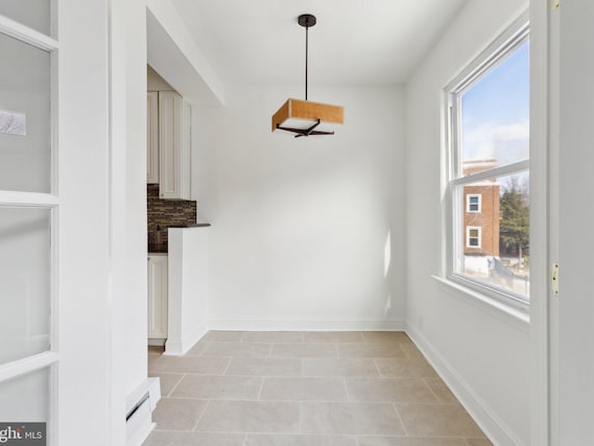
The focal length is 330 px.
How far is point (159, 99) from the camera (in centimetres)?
355

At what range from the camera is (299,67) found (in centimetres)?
337

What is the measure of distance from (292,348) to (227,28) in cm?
290

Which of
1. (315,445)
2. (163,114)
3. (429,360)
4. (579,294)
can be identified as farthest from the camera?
(163,114)

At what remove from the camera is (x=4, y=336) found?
38.7 inches

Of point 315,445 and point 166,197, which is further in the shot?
point 166,197

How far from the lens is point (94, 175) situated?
43.5 inches

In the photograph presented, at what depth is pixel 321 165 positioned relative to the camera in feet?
12.6

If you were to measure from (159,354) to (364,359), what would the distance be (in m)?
1.91

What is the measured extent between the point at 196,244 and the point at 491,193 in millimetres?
2739

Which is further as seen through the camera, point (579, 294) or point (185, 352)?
point (185, 352)

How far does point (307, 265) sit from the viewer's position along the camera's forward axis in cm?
385

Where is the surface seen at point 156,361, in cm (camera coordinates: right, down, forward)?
(-125, 123, 300)

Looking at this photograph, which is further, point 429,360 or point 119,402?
point 429,360

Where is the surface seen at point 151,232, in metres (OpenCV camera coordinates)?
(-1.64, 0.11, 3.84)

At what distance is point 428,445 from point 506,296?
3.11 feet

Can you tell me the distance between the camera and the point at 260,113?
3.84m

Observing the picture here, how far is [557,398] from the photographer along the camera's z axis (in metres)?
0.89

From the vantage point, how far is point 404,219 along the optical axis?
12.5ft

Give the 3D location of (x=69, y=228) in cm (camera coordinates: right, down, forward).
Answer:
(-71, 2, 106)

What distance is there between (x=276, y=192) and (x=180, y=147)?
3.70 feet

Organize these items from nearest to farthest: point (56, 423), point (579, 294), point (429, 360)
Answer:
point (579, 294), point (56, 423), point (429, 360)

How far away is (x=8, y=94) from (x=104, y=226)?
450 mm
